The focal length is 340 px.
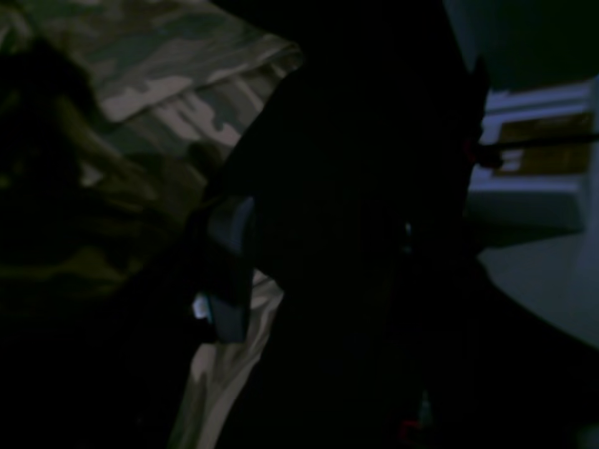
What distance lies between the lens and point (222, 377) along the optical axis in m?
0.24

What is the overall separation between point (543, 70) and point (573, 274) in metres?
1.29

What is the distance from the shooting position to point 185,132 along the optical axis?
0.22 m

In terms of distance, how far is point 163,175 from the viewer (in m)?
0.21

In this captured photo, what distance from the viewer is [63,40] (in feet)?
0.54

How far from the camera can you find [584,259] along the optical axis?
4.932ft

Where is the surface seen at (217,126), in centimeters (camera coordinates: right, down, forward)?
(-5.7, -6.8, 23.6)

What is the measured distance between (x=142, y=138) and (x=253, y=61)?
103 mm

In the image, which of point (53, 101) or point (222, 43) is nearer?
point (53, 101)

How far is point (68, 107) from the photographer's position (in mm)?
170

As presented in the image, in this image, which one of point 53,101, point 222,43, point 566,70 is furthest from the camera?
point 566,70

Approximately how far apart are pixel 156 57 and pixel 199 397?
8.41 inches

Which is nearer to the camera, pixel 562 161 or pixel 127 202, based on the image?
pixel 127 202

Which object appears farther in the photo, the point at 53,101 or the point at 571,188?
the point at 571,188

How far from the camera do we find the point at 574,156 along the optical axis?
147.0 centimetres

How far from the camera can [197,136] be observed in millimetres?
225

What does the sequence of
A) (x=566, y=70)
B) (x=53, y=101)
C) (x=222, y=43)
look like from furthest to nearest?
(x=566, y=70) → (x=222, y=43) → (x=53, y=101)

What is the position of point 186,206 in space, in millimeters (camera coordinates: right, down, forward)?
(-73, -12, 221)

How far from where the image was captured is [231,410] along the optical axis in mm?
262

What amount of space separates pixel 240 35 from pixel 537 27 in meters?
0.57

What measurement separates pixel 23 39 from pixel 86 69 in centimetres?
2.6

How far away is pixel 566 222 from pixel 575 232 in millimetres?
61

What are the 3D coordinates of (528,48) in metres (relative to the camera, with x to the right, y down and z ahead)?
(0.402, -0.310, 0.593)
